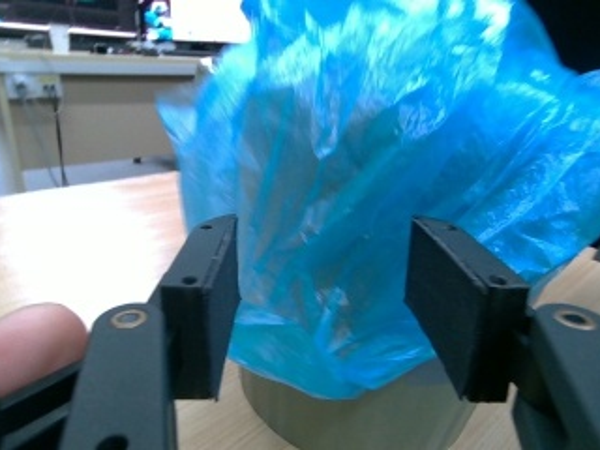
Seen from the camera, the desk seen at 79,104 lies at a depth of 150.2 cm.
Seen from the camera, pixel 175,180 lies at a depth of 60.5 cm.
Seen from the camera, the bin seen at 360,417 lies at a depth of 19.9 cm.
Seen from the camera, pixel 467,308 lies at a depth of 7.6 cm.
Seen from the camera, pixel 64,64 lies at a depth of 142.4 cm.
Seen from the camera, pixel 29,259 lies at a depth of 37.4 cm.
